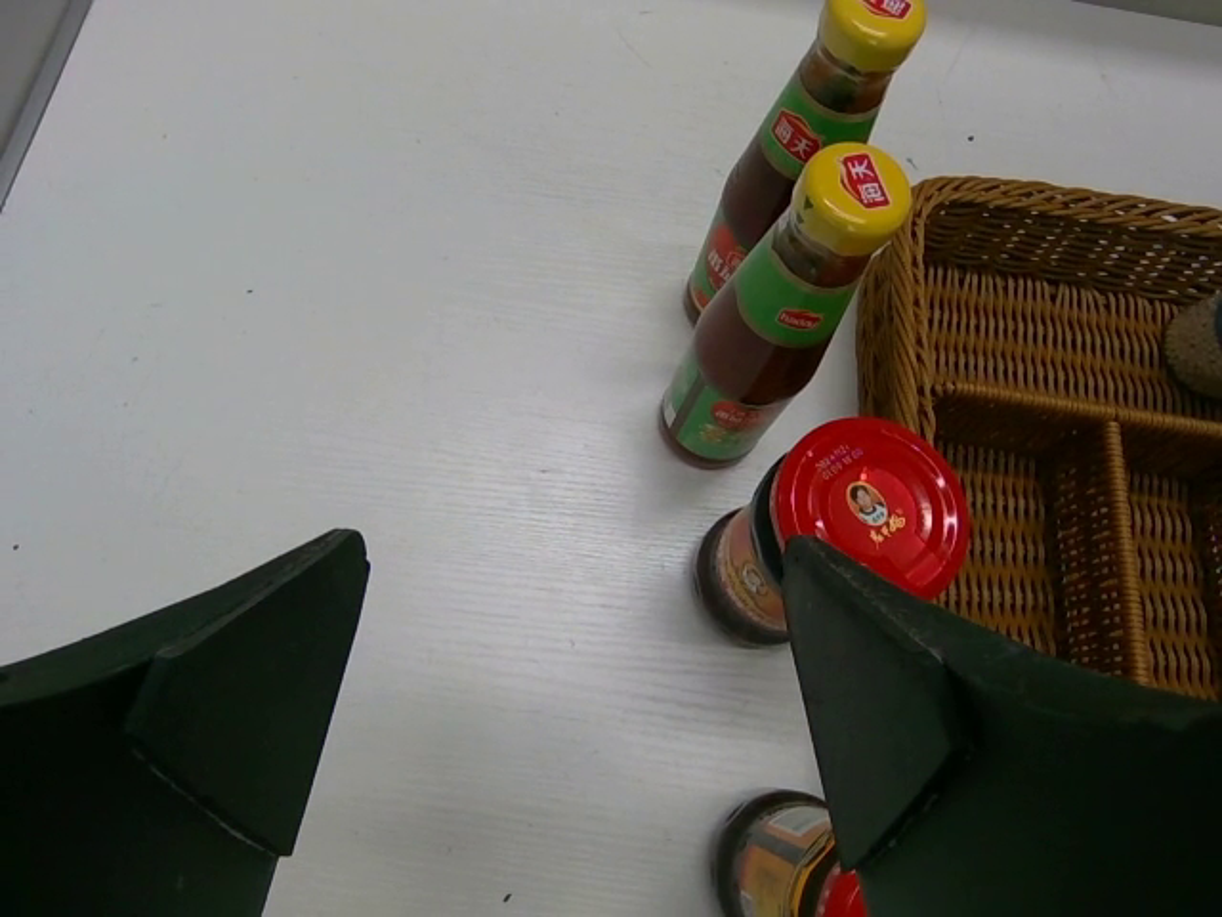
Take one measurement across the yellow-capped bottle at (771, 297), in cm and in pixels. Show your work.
Physical size ≈ 4.0 cm
Edges: (733, 275), (831, 334)
Apparent size = √((831 − 733)² + (334 − 275)²) = 114 px
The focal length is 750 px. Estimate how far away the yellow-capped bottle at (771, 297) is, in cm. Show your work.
Depth = focal length × physical size / apparent size = 750 × 4.0 / 114 = 26.3 cm
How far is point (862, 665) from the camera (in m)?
0.103
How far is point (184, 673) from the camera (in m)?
0.087
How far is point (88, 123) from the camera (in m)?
0.418
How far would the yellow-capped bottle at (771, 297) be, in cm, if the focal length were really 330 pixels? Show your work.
Depth = focal length × physical size / apparent size = 330 × 4.0 / 114 = 11.6 cm
